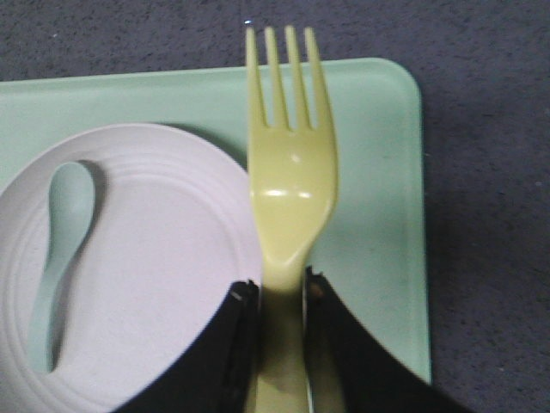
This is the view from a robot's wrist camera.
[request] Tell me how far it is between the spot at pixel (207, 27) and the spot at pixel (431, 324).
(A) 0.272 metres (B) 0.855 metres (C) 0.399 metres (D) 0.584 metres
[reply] (A)
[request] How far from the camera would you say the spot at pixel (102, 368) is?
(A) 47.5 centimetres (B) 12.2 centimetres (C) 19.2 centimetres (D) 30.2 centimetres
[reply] (D)
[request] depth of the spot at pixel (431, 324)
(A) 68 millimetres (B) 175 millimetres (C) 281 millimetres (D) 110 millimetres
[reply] (C)
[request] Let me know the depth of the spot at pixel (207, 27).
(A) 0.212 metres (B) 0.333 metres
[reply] (B)
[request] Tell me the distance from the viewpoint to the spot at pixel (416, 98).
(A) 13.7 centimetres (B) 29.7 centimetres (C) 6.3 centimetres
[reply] (B)
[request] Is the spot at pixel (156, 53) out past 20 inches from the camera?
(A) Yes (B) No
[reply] (B)
